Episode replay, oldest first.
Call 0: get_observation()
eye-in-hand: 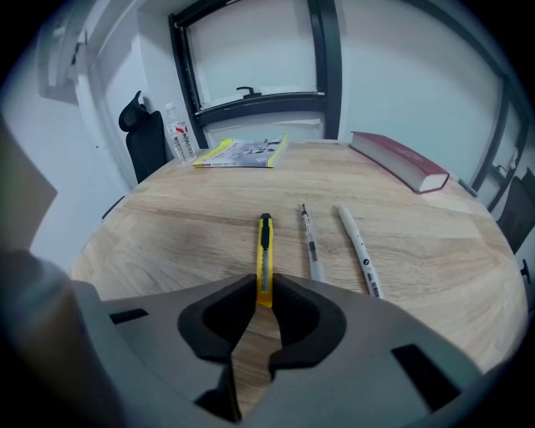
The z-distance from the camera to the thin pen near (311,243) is 5.0 in.
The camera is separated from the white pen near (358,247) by 4.5 in.
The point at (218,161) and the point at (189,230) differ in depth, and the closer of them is the point at (189,230).
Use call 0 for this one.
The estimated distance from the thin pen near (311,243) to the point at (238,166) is 10.3 in.
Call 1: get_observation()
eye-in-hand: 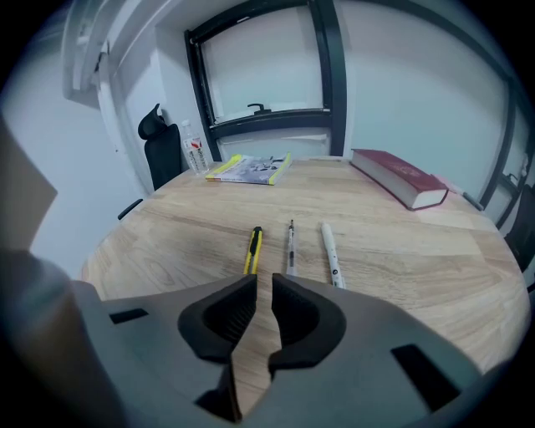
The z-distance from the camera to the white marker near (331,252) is 5.8 in.
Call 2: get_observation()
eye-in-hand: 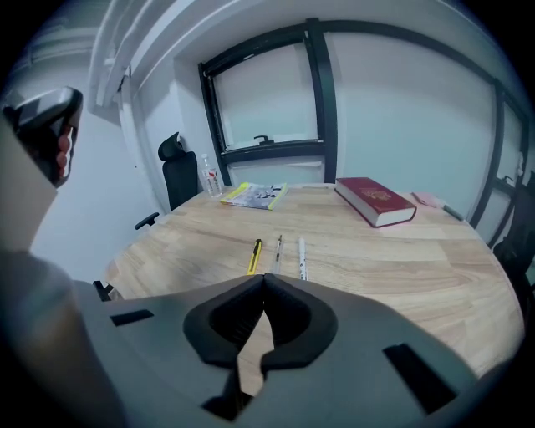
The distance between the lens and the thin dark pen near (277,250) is 11.2 in.
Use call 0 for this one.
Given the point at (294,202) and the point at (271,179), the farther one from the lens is the point at (271,179).
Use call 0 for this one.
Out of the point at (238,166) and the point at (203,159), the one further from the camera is the point at (203,159).
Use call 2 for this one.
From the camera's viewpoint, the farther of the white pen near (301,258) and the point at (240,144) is the point at (240,144).
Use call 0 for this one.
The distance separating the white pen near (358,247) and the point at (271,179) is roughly 7.4 in.
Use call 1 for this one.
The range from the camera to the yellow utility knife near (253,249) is 6.8 in.
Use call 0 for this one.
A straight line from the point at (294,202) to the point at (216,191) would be 6.0 in long.
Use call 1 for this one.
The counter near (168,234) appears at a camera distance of 9.0 in.
